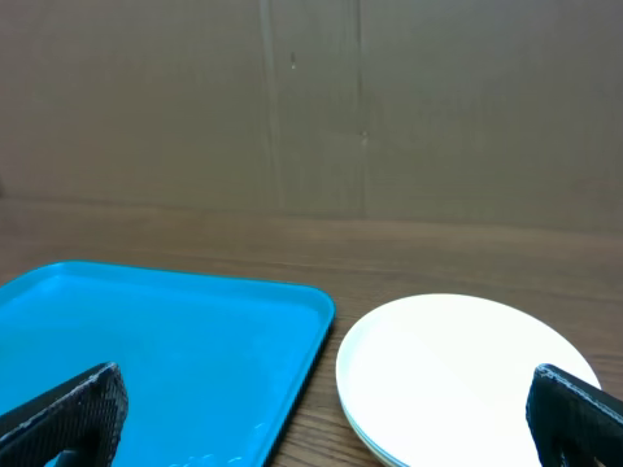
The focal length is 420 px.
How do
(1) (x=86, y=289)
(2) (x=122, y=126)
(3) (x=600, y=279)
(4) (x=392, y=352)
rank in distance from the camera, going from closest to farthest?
(4) (x=392, y=352) < (3) (x=600, y=279) < (1) (x=86, y=289) < (2) (x=122, y=126)

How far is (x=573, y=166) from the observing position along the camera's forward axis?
53.0 cm

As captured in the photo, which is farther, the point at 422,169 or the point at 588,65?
the point at 422,169

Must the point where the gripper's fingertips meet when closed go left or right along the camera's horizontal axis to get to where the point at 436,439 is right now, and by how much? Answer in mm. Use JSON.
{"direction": "right", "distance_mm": 82}

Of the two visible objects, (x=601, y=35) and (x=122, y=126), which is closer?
(x=601, y=35)

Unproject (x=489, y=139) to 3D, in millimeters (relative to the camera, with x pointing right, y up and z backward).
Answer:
(239, 126, -553)

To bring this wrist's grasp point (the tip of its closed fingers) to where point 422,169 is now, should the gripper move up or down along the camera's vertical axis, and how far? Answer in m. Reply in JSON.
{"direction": "up", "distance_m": 0.127}

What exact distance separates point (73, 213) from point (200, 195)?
26.2cm

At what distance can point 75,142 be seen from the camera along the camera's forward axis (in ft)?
2.669

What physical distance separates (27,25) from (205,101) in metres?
0.369

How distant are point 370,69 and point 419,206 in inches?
8.20

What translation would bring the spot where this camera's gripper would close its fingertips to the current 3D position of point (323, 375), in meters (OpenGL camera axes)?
(0.008, -0.086, -0.261)

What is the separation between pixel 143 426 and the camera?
32.3 centimetres

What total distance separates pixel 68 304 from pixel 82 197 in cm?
44.1

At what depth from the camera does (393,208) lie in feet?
2.096

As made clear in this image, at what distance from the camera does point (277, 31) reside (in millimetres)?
598

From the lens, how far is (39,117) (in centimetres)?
82.2

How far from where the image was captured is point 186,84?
68.3 cm

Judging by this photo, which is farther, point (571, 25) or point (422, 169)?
point (422, 169)

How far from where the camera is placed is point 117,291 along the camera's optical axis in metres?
0.515

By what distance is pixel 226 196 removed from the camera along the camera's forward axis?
739 millimetres

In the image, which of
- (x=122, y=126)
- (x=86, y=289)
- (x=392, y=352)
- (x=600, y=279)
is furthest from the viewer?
(x=122, y=126)

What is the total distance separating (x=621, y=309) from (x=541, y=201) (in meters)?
0.202

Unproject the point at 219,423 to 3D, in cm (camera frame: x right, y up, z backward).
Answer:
(-6.9, -14.4, -32.0)

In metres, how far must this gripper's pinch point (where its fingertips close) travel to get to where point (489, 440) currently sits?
0.240

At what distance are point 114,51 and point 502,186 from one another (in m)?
0.652

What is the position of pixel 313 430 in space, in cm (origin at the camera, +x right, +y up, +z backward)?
(0.2, -14.3, -30.7)
